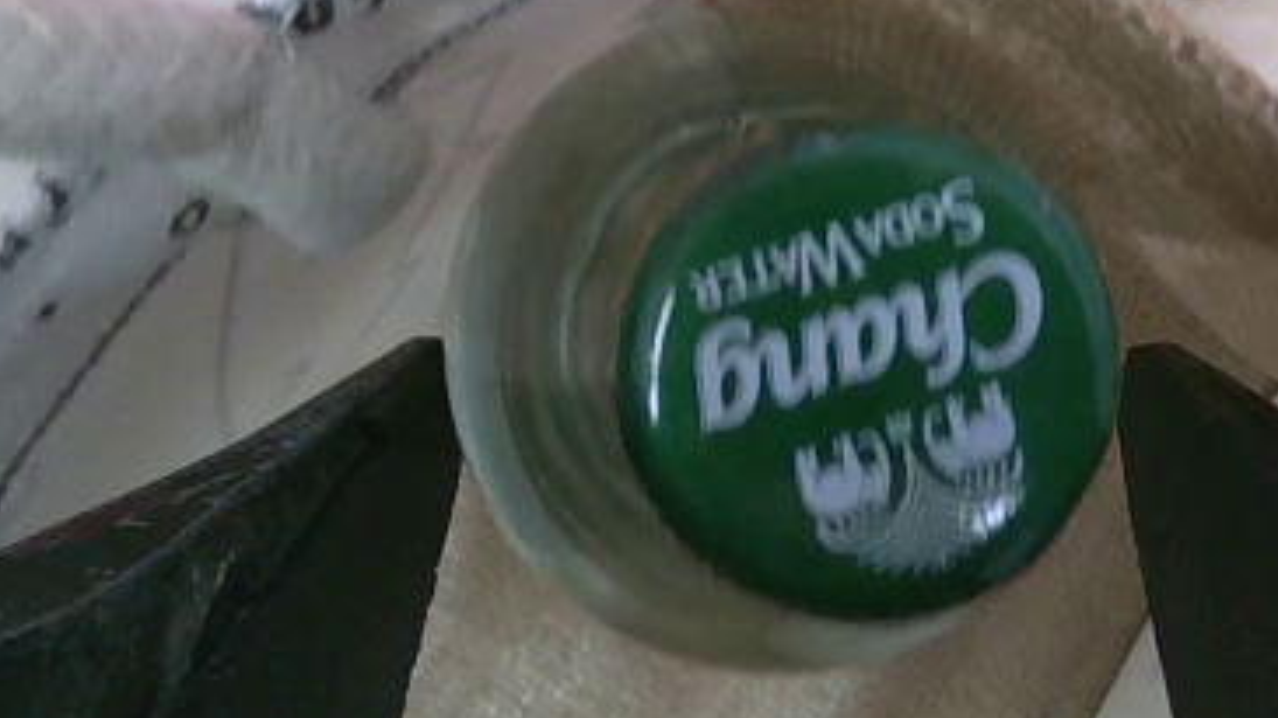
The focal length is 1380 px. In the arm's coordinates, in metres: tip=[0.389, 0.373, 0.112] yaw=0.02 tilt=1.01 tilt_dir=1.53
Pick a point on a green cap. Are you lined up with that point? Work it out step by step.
Green cap: at (866, 369)
Where the gripper would land if lowered straight down: (795, 372)
Gap right in the picture ≈ -0.004 m
Gap up in the picture ≈ 0.000 m
Picture right, in the arm's axes = (cos(yaw), sin(yaw)) = (cos(0.02), sin(0.02)) = (1.000, 0.020)
Picture up, in the arm's axes = (-sin(yaw), cos(yaw)) = (-0.020, 1.000)
Move = gap right × picture right + gap up × picture up = -0.004 × (1.000, 0.020) + 0.000 × (-0.020, 1.000) = (-0.004, 0.000) m
Target = tip + move = (0.389, 0.373) + (-0.004, 0.000) = (0.385, 0.373) m
Length of the move = √((-0.004)² + 0.000²) = 0.004 m
Lined up (within 0.02 m)? 0.004 < 0.02, so yes
